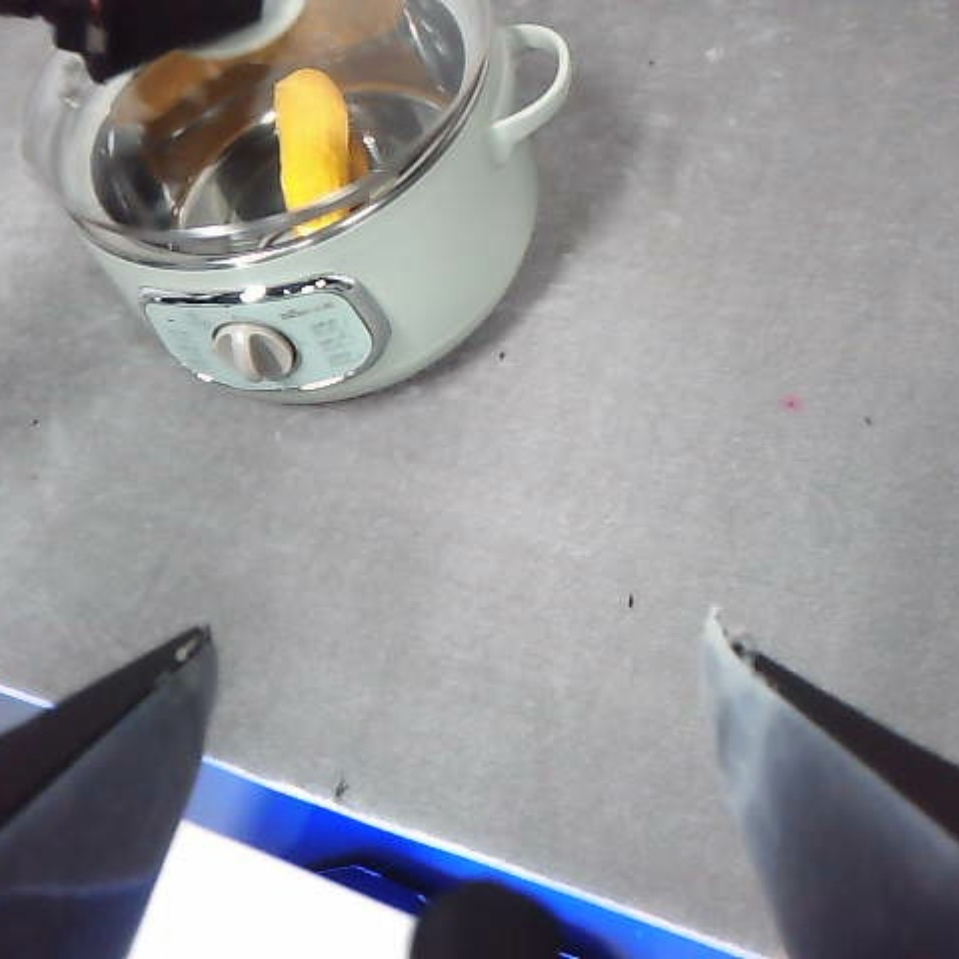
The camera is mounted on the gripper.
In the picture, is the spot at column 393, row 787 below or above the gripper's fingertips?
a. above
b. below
b.
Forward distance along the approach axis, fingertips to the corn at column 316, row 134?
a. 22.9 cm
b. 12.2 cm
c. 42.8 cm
c.
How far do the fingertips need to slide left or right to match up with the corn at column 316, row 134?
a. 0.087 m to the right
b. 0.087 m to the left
b.
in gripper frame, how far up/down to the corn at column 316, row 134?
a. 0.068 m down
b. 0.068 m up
b.
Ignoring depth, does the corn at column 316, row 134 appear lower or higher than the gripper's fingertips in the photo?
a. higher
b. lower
a.
